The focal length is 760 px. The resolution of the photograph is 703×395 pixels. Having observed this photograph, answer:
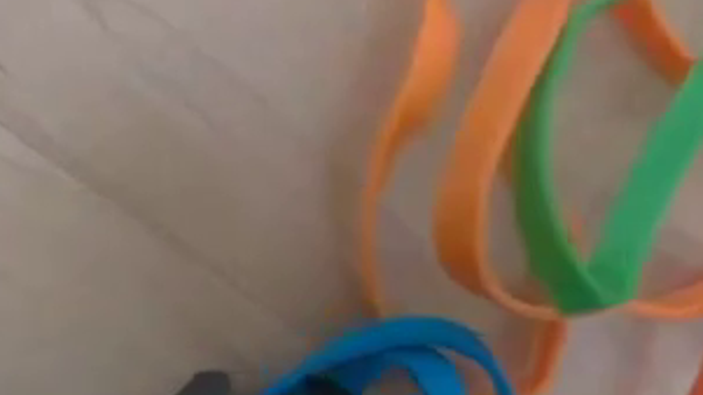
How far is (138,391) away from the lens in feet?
0.296

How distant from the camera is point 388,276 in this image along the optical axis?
97 millimetres

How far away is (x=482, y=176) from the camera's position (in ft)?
0.306

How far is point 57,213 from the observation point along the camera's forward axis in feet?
0.284

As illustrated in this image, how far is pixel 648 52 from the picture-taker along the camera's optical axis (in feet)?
0.340

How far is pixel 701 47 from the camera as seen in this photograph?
10.6 centimetres

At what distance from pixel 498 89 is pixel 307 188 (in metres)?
0.025

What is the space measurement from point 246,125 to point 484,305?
0.037m

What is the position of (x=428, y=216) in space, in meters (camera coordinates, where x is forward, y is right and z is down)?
(0.101, 0.009, 0.003)

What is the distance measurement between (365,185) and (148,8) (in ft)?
0.112

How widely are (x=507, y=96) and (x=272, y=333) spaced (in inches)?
1.55

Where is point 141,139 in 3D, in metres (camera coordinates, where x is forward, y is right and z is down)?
(0.089, -0.025, -0.007)

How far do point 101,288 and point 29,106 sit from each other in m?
0.023

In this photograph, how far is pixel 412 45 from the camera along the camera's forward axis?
0.100 m

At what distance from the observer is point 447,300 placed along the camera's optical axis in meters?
0.098

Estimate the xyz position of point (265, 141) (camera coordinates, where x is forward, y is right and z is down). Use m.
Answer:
(0.094, -0.011, -0.007)

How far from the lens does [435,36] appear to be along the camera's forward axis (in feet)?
0.326
